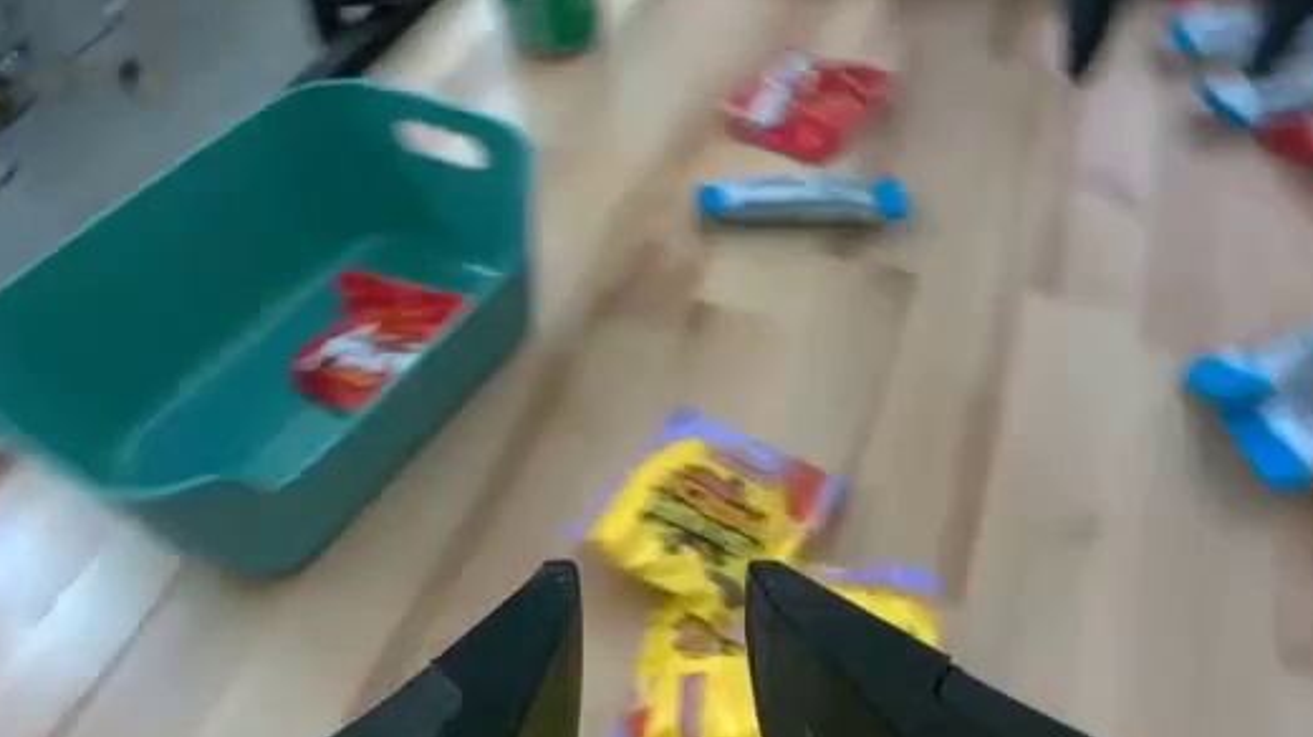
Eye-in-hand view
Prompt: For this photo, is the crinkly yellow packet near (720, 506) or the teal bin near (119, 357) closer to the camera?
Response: The crinkly yellow packet

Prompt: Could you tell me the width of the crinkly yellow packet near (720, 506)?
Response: 5.9 cm

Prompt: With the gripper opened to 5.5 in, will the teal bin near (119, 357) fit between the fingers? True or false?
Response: False

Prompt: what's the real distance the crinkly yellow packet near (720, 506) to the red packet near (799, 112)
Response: 26.4 cm

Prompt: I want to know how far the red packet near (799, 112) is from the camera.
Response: 43.5 cm

